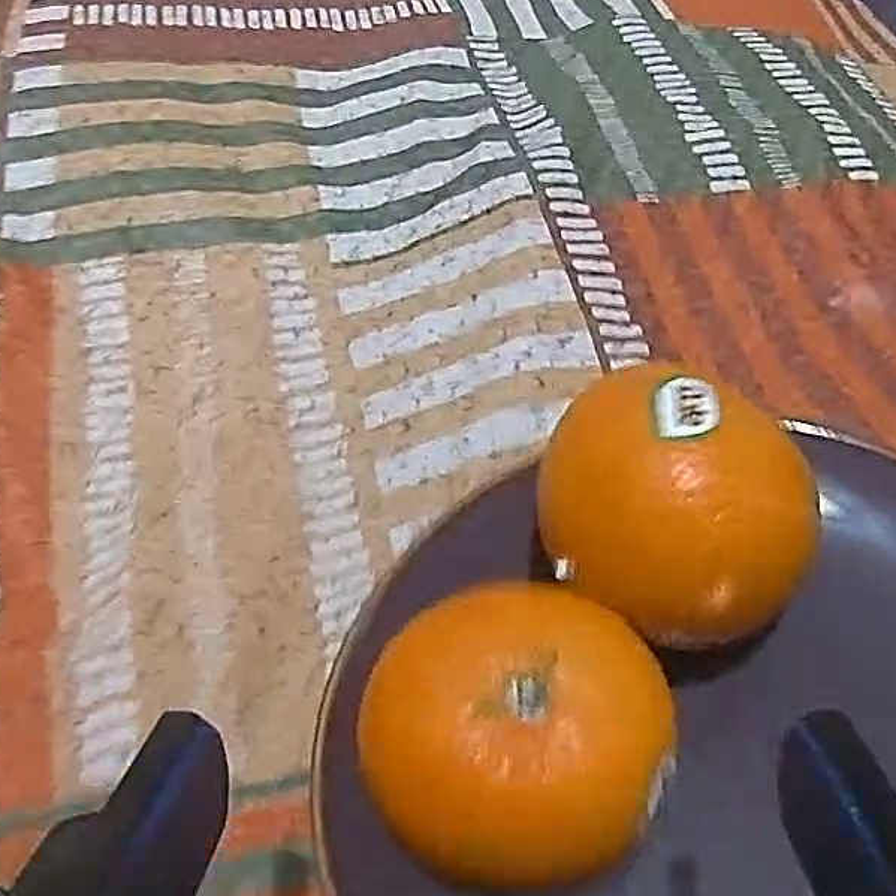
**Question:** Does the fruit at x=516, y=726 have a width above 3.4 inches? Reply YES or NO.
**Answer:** NO.

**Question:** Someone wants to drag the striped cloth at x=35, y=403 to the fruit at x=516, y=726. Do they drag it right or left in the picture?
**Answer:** Right.

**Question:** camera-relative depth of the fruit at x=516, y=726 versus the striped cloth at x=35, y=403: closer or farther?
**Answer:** Closer.

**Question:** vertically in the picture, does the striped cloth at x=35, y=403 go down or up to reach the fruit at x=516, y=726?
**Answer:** Down.

